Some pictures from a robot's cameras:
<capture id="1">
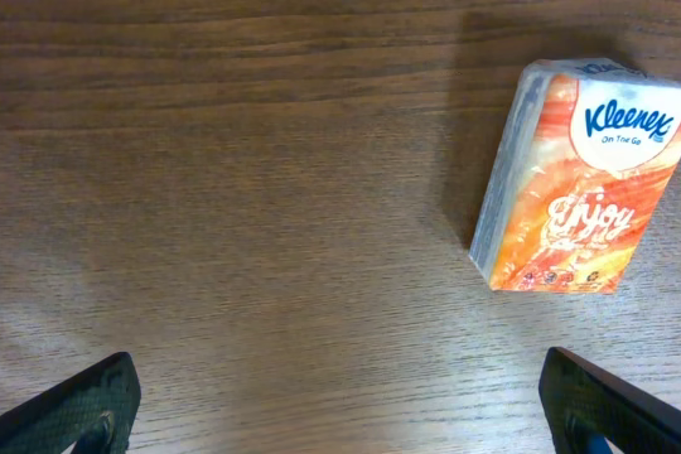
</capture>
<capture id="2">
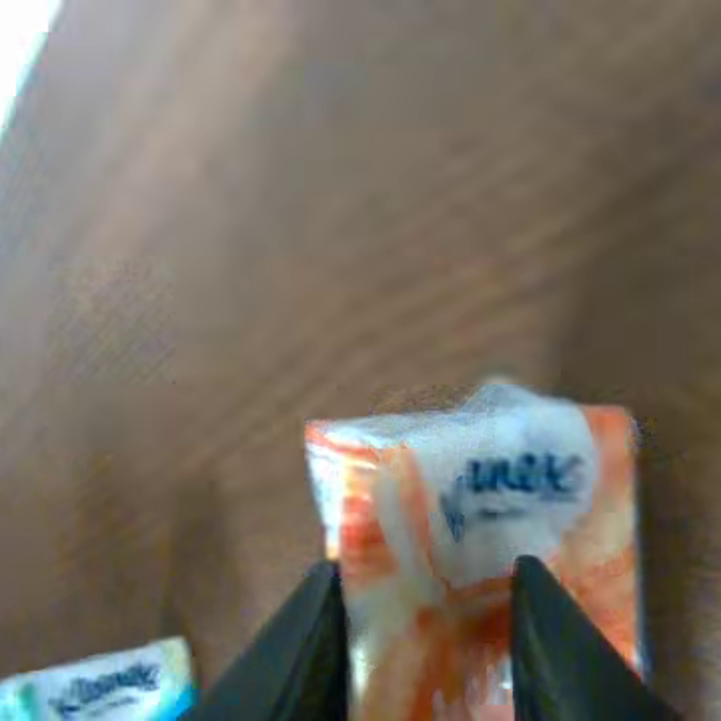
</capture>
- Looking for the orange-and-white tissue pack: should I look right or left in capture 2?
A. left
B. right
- B
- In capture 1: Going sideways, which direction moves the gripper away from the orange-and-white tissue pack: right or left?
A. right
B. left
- B
